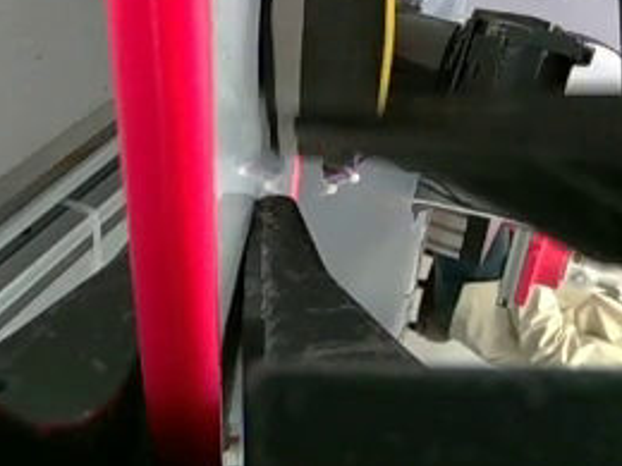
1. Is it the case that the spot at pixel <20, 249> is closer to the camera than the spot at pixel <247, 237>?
no
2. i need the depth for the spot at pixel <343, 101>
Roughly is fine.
6 in
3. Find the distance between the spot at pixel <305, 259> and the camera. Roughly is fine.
4 in
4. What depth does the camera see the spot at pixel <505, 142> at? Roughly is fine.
6 in
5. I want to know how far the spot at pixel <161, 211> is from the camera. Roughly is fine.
3 in
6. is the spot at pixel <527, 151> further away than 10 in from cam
no
